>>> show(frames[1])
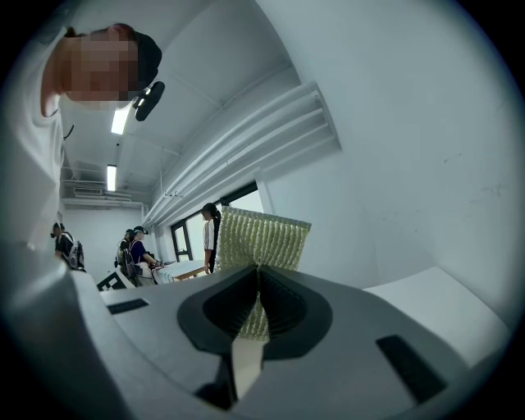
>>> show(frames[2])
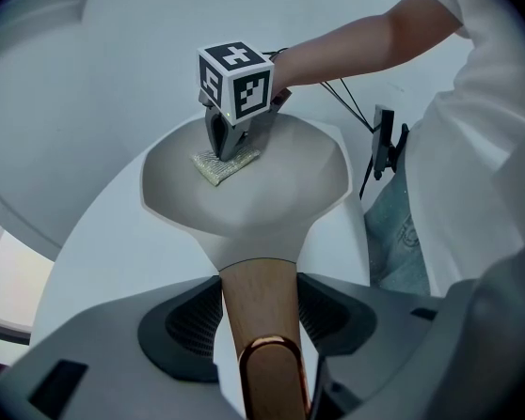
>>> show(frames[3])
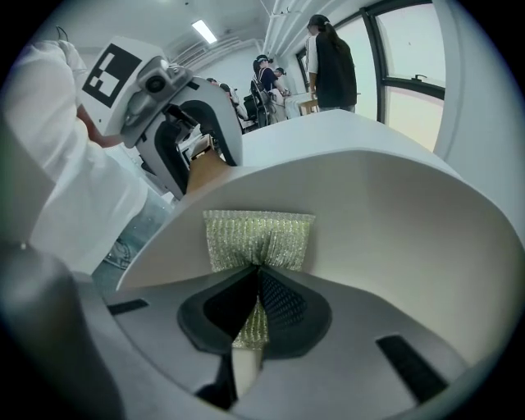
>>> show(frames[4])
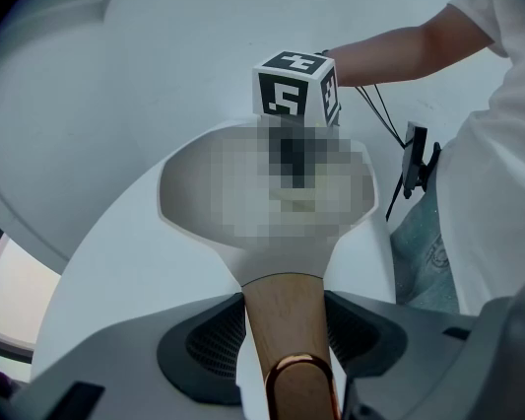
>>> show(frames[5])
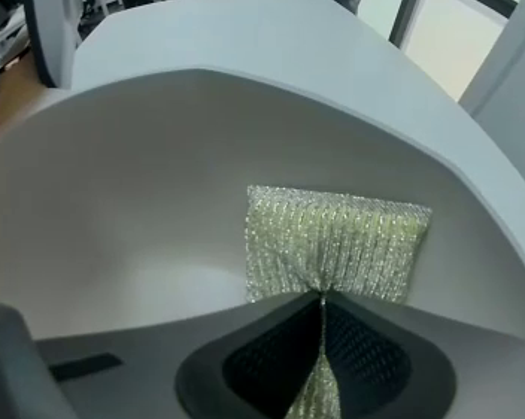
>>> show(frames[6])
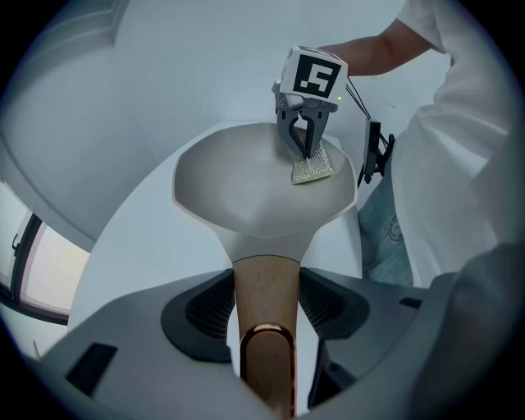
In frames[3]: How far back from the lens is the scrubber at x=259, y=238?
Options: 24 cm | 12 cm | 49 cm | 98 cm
12 cm
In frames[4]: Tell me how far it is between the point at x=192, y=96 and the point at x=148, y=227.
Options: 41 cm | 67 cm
67 cm
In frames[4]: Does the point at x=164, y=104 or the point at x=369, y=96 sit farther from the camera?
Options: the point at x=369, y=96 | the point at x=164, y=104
the point at x=164, y=104
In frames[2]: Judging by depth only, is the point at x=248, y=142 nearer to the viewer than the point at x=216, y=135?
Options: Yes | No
No
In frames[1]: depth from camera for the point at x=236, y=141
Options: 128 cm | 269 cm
128 cm
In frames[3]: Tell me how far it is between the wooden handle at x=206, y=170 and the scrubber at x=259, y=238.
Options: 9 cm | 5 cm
9 cm
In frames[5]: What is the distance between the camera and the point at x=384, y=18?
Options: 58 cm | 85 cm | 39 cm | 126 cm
126 cm
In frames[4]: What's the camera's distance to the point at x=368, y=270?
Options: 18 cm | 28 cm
18 cm
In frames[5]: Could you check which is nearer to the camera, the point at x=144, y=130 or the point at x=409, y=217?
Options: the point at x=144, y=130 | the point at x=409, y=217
the point at x=409, y=217
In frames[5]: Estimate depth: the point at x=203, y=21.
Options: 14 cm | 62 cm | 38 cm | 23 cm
38 cm
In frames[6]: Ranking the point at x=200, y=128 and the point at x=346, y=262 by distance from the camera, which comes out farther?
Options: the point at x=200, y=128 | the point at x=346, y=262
the point at x=200, y=128
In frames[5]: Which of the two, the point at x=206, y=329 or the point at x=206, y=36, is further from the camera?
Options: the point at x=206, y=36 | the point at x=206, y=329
the point at x=206, y=36
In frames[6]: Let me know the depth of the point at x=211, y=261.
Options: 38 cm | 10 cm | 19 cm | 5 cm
19 cm
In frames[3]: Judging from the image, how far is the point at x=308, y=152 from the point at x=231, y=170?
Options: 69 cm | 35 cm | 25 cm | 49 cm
25 cm
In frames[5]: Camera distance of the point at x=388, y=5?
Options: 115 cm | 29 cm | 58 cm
115 cm
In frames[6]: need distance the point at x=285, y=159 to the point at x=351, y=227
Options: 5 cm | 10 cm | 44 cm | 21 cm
21 cm
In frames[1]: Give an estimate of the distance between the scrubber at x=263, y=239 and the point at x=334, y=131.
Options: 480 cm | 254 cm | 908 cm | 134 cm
134 cm
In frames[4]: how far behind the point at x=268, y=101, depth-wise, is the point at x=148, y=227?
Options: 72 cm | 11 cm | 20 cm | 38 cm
11 cm
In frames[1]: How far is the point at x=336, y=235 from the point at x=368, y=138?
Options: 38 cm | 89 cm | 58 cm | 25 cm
89 cm
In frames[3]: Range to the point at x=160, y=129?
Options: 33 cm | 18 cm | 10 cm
10 cm
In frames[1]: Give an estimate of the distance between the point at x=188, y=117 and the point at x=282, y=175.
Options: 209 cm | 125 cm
209 cm
